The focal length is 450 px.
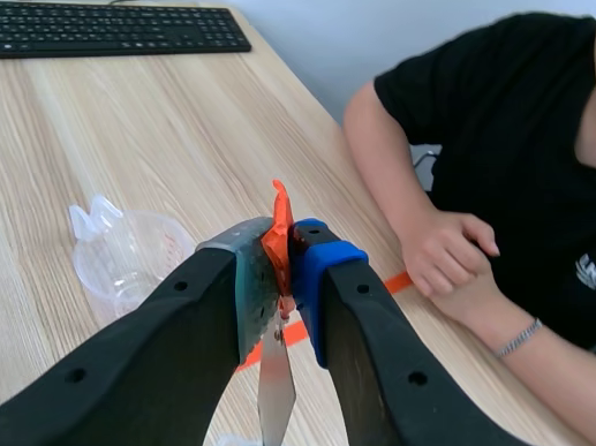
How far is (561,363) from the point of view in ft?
1.539

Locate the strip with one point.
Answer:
[274, 392]

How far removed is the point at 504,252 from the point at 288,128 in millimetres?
359

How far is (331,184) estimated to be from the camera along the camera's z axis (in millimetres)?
633

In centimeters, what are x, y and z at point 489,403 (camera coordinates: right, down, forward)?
(20.9, 19.8, 47.5)

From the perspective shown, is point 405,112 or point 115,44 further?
point 115,44

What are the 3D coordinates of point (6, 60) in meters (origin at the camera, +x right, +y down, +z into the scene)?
(-0.387, -0.217, 0.623)

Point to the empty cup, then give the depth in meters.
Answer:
(128, 256), 0.443 meters

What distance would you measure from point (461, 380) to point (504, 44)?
403 millimetres

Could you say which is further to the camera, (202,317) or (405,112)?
(405,112)

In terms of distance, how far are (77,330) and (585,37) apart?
0.612 metres

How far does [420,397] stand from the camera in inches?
2.42

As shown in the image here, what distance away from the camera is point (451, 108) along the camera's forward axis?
23.72 inches

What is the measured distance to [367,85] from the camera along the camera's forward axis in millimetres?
675

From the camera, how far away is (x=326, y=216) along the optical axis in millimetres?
593

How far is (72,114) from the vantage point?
23.25 inches

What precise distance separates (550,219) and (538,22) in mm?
236

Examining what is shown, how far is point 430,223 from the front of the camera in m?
0.524

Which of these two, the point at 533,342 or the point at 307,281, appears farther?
the point at 533,342
